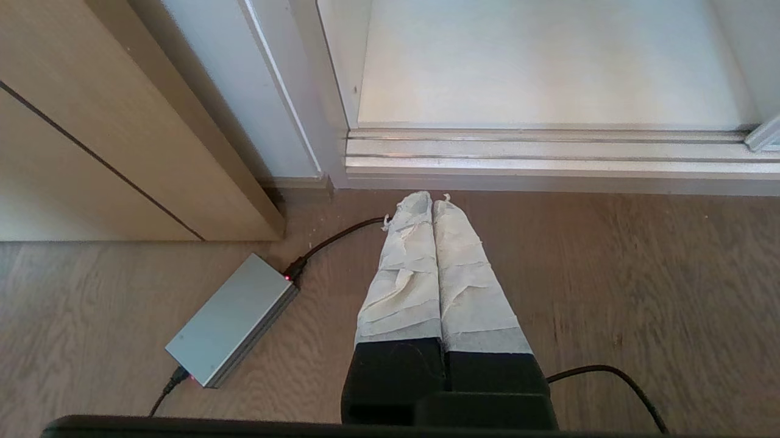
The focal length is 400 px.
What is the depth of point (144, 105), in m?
0.409
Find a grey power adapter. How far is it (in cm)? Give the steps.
Pixel: (234, 319)
Opposite edges: (205, 302), (255, 344)
Size in the image = √((255 - 205)² + (344 - 302)²) = 65 px
Physical size ≈ 11.3 cm
Depth = focal length · physical size / size in the image = 400 · 11.3 / 65 = 69.5 cm
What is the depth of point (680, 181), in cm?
75.0
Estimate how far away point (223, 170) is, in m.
0.522
